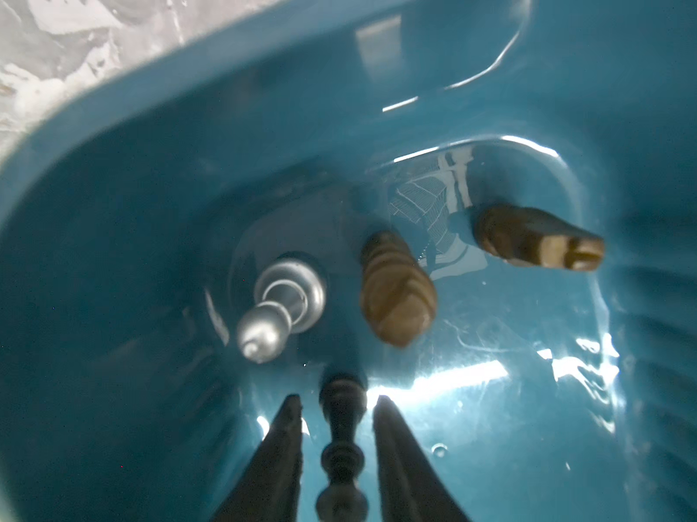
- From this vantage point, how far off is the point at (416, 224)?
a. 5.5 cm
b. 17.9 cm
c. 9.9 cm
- c
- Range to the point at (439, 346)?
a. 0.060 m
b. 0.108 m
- b
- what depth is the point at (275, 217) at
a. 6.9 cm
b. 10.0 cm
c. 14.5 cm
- b
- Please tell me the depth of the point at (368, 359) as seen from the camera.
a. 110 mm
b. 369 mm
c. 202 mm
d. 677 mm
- a
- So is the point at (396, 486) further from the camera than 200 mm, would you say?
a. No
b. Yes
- a
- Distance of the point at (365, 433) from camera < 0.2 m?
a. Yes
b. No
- a
